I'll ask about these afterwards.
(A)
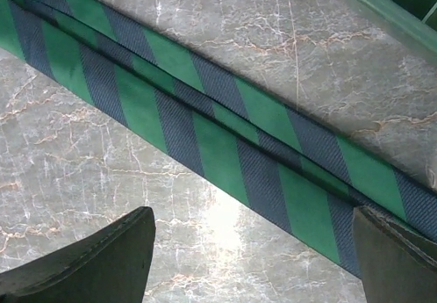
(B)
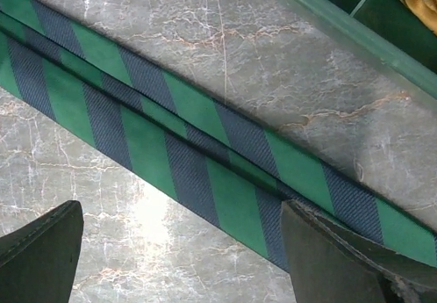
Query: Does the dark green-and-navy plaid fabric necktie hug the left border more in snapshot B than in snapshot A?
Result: Yes
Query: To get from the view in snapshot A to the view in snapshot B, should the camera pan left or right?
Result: Right
